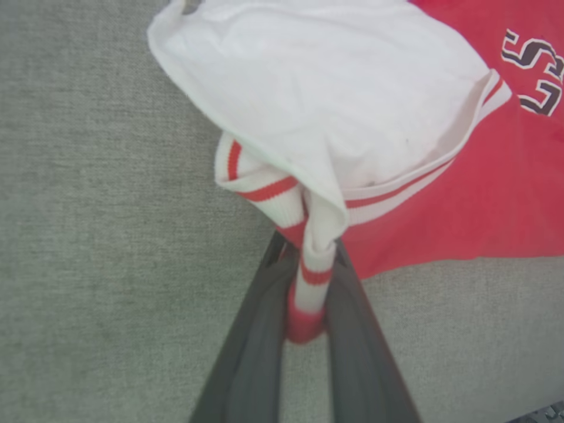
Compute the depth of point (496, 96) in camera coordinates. 138 mm.
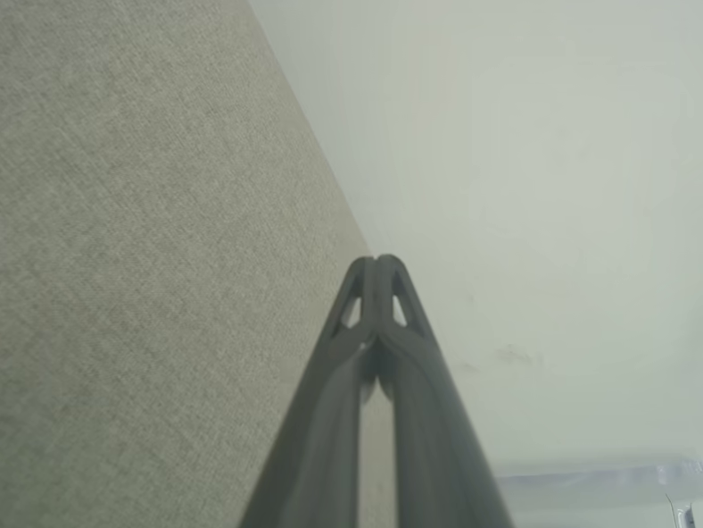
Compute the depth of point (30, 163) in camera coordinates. 158 mm.
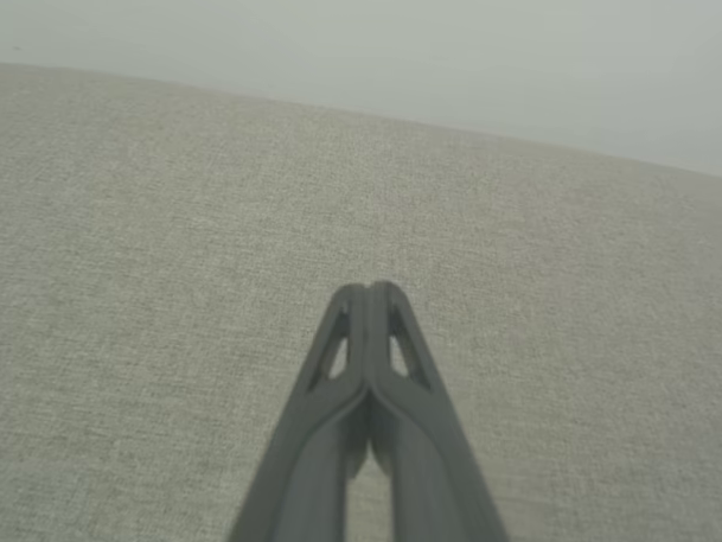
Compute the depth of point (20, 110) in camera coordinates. 375 mm.
